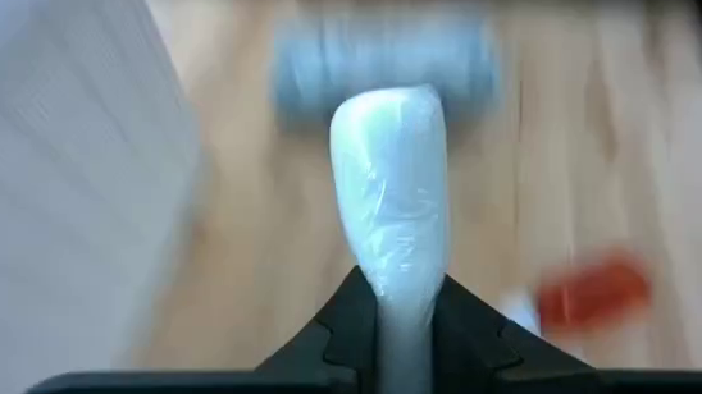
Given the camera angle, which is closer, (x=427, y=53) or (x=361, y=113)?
(x=361, y=113)

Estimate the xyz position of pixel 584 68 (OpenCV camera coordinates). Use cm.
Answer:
(25.3, -13.9, 44.6)

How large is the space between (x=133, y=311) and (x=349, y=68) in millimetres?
278

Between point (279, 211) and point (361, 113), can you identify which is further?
point (279, 211)

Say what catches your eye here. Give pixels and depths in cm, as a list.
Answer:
- white wrapped roll (384, 196): 8.7 cm

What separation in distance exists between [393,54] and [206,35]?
0.242 meters

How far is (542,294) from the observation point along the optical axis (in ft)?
1.053

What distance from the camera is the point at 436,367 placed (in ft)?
0.273

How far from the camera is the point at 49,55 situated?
0.700ft

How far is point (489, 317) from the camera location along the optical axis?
73 millimetres

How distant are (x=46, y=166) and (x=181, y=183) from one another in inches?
5.38

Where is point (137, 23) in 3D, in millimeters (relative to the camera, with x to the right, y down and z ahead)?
(-138, -112, 274)

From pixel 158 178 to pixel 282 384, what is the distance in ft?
1.066

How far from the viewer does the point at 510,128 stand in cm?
41.0

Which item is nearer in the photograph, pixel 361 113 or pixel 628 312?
pixel 361 113

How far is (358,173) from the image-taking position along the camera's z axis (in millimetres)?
89

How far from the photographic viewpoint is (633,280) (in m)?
0.317

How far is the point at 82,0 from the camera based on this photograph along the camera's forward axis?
0.751 ft
